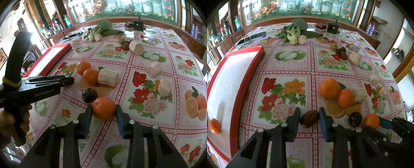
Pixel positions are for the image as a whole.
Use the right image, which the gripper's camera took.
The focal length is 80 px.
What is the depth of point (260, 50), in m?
0.161
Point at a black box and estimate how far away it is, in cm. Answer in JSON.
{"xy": [333, 27], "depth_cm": 30.4}
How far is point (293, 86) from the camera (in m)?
0.150
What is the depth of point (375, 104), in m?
0.147
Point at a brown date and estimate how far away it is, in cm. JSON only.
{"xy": [309, 119], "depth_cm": 10.4}
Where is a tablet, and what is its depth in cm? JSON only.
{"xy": [251, 37], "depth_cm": 25.9}
